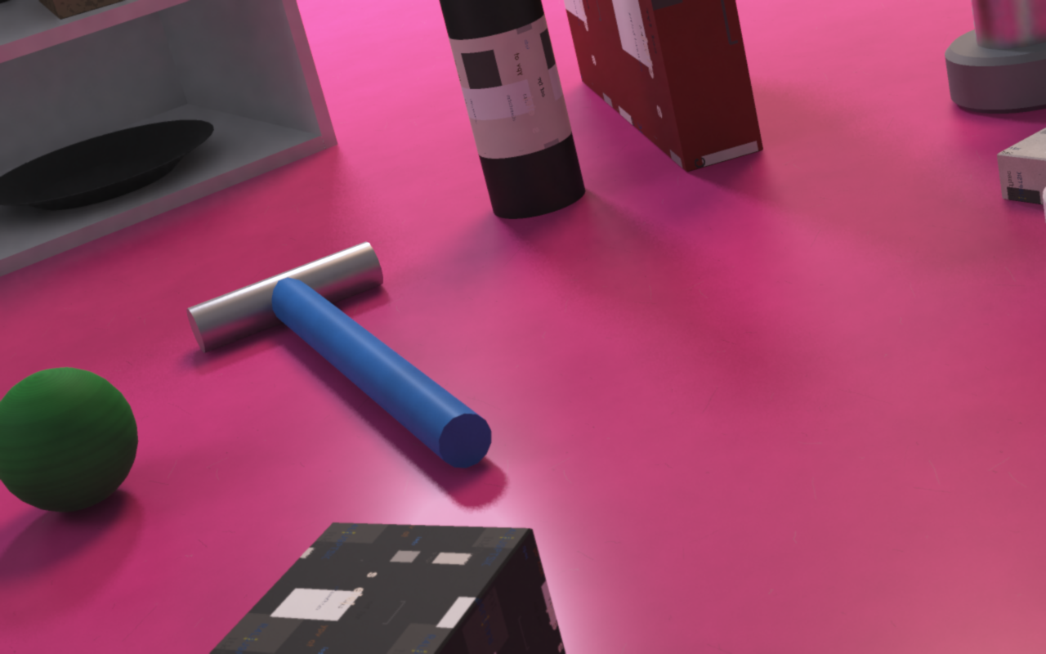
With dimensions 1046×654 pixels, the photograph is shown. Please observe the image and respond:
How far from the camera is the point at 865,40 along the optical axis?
1182 mm

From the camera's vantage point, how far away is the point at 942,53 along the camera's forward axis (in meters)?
1.104

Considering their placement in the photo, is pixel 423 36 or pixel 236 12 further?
pixel 423 36

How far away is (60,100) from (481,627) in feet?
3.562

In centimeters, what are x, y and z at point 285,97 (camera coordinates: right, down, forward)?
(-19.1, -18.4, 129.1)

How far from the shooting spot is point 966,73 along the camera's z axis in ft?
3.152

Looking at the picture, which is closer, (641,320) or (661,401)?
(661,401)

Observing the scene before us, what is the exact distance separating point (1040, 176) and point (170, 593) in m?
0.469

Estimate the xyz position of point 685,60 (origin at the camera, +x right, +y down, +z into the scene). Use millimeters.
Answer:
(98, -161, 972)

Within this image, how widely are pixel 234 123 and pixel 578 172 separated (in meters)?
0.478

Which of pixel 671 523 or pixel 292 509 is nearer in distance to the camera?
pixel 671 523

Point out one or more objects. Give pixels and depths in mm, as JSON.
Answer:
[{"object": "hammer", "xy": [347, 347], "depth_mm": 793}]

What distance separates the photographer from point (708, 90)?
981mm

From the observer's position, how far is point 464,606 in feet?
1.518

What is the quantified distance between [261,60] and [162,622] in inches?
29.59

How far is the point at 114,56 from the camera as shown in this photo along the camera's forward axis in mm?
1451

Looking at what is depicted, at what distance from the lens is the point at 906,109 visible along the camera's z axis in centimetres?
100.9

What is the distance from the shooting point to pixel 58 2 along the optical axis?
115.9 cm
